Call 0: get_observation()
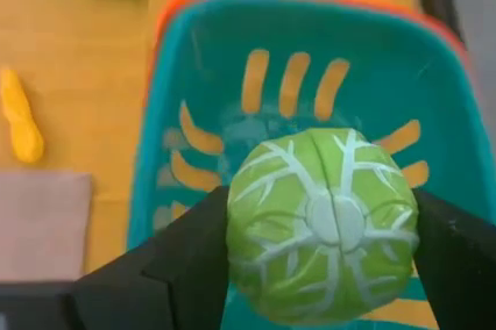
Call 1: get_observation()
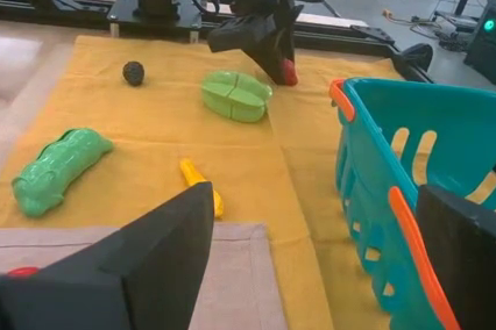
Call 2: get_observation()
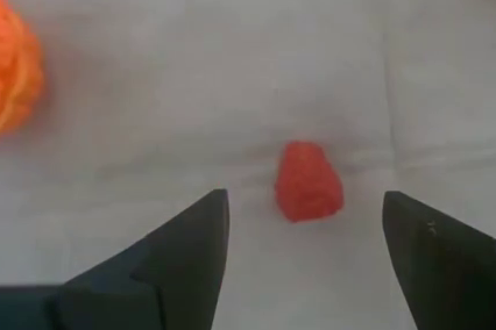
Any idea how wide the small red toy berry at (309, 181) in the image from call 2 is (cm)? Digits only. 2.2
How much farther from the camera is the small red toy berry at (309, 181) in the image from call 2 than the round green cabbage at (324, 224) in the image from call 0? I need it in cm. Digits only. 4.1
